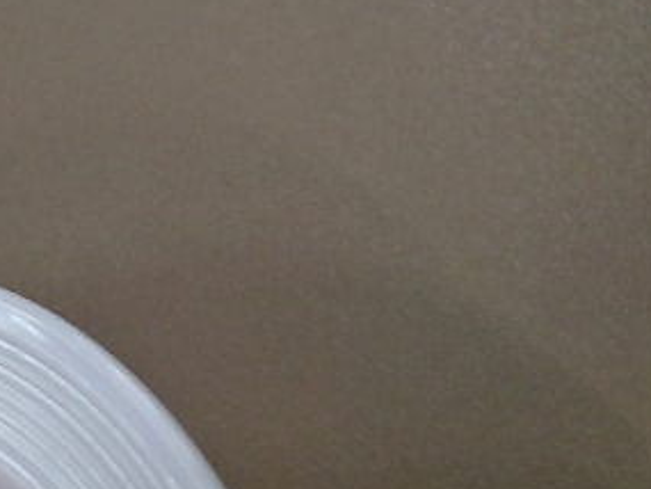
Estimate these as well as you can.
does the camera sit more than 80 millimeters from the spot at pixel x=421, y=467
Yes
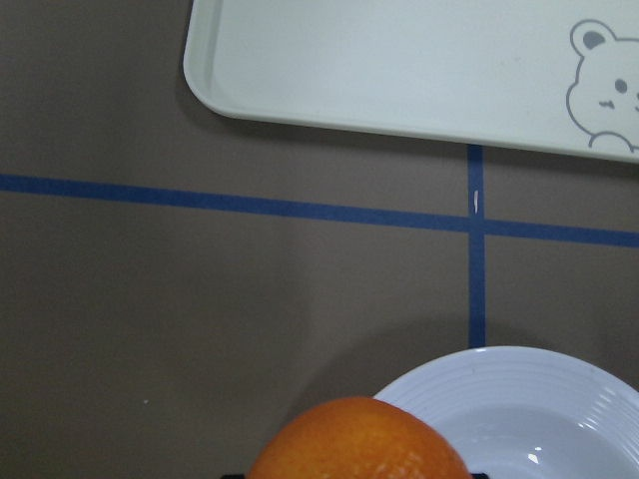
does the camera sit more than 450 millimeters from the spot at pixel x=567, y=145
No
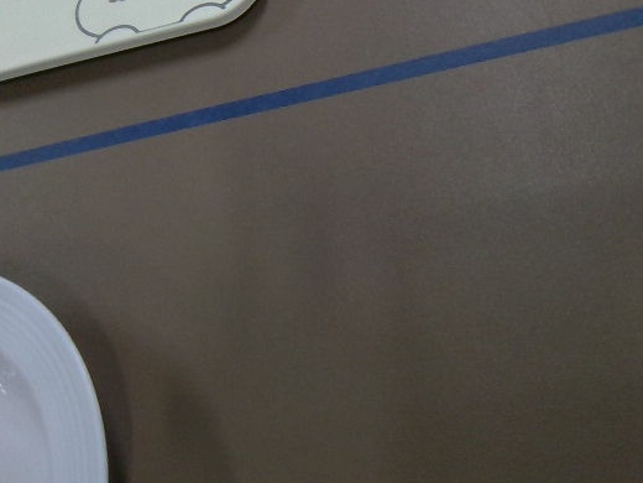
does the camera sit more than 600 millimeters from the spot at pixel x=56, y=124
No
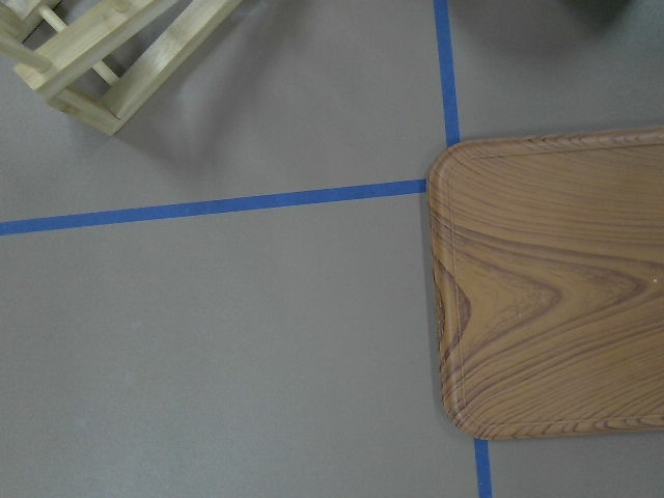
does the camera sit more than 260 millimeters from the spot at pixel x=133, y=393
Yes
